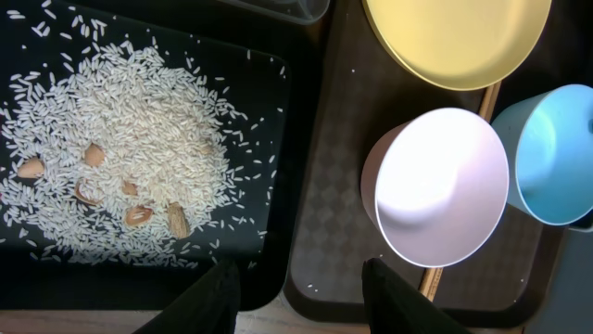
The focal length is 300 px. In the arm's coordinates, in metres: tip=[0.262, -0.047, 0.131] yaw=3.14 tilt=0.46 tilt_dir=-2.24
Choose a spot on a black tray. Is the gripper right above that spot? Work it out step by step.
Black tray: pixel (50, 286)
Going straight down, the gripper lands at: (243, 193)
Gap right in the image ≈ -0.121 m
Gap up in the image ≈ -0.049 m
Image right, in the arm's axes = (cos(yaw), sin(yaw)) = (cos(3.14), sin(3.14)) = (-1.000, 0.002)
Image up, in the arm's axes = (-sin(yaw), cos(yaw)) = (-0.002, -1.000)
Move = gap right × image right + gap up × image up = -0.121 × (-1.000, 0.002) + (-0.049) × (-0.002, -1.000) = (0.121, 0.049) m
Goal = tip + move = (0.262, -0.047) + (0.121, 0.049) = (0.383, 0.002) m
Distance to move = √(0.121² + 0.049²) = 0.131 m
Lined up (within 0.02 m)? 0.131 ≥ 0.02, so no
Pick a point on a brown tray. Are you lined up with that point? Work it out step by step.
Brown tray: pixel (493, 287)
Going straight down, the gripper lands at: (243, 193)
Gap right in the image ≈ 0.255 m
Gap up in the image ≈ -0.110 m
Image right, in the arm's axes = (cos(yaw), sin(yaw)) = (cos(3.14), sin(3.14)) = (-1.000, 0.002)
Image up, in the arm's axes = (-sin(yaw), cos(yaw)) = (-0.002, -1.000)
Move = gap right × image right + gap up × image up = 0.255 × (-1.000, 0.002) + (-0.110) × (-0.002, -1.000) = (-0.255, 0.111) m
Goal = tip + move = (0.262, -0.047) + (-0.255, 0.111) = (0.007, 0.064) m
Distance to move = √((-0.255)² + 0.111²) = 0.278 m
Lined up (within 0.02 m)? 0.278 ≥ 0.02, so no
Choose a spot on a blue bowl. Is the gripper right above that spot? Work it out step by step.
Blue bowl: pixel (542, 126)
Going straight down, the gripper lands at: (243, 193)
Gap right in the image ≈ 0.297 m
Gap up in the image ≈ 0.056 m
Image right, in the arm's axes = (cos(yaw), sin(yaw)) = (cos(3.14), sin(3.14)) = (-1.000, 0.002)
Image up, in the arm's axes = (-sin(yaw), cos(yaw)) = (-0.002, -1.000)
Move = gap right × image right + gap up × image up = 0.297 × (-1.000, 0.002) + 0.056 × (-0.002, -1.000) = (-0.297, -0.055) m
Goal = tip + move = (0.262, -0.047) + (-0.297, -0.055) = (-0.035, -0.102) m
Distance to move = √((-0.297)² + (-0.055)²) = 0.302 m
Lined up (within 0.02 m)? 0.302 ≥ 0.02, so no
